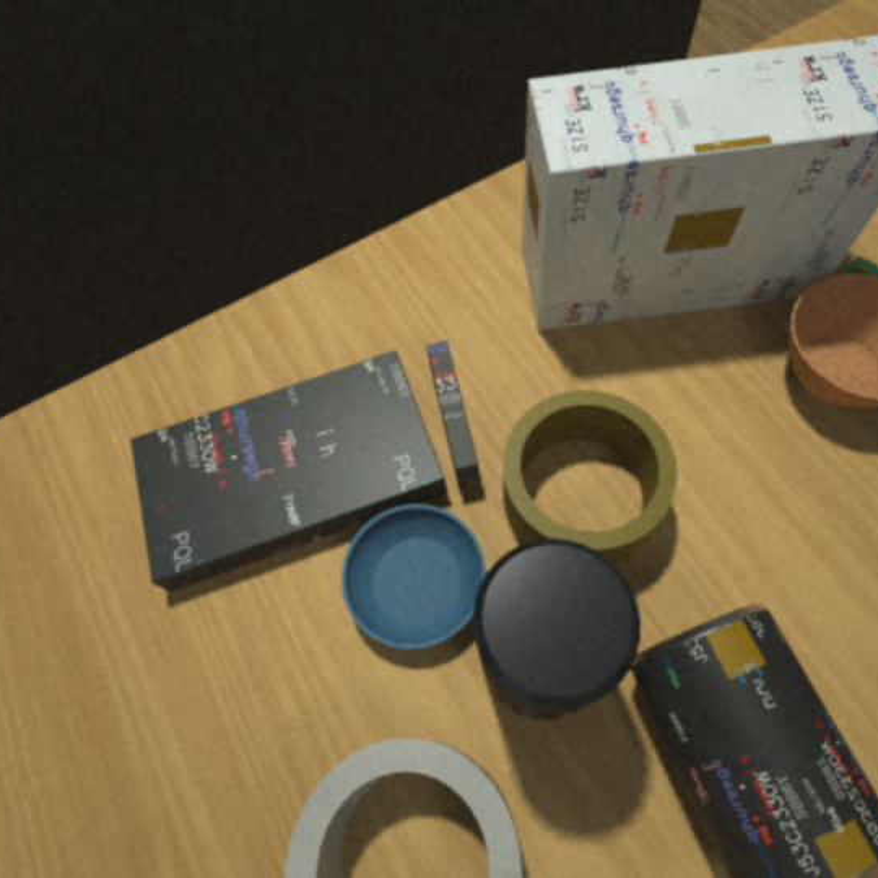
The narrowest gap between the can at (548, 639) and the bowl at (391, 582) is 0.8 centimetres.
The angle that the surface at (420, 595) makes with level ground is 0 deg.
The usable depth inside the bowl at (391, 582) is 1.8 centimetres.
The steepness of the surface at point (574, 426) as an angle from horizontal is 90 deg.
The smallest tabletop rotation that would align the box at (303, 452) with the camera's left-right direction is 19 deg.
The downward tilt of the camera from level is 64 deg.
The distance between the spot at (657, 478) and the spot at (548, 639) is 14.1 centimetres.
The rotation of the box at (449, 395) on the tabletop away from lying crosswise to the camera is 78 deg.
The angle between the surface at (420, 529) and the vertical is 49 deg.
